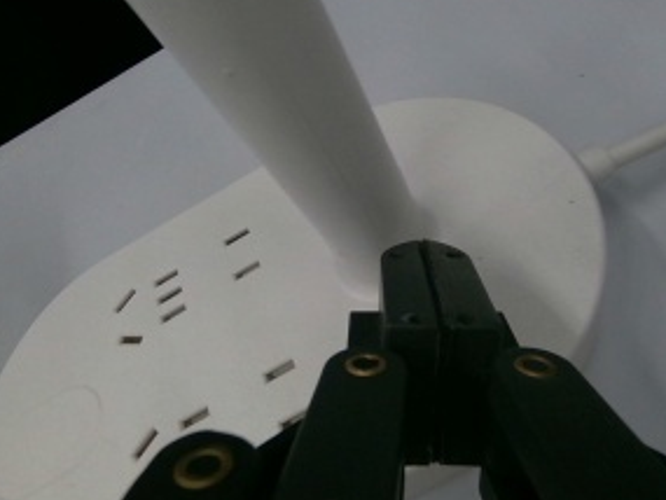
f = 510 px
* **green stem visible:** no
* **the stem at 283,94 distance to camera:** 0.074 m
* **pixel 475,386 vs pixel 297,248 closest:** pixel 475,386
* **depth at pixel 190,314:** 0.144 m
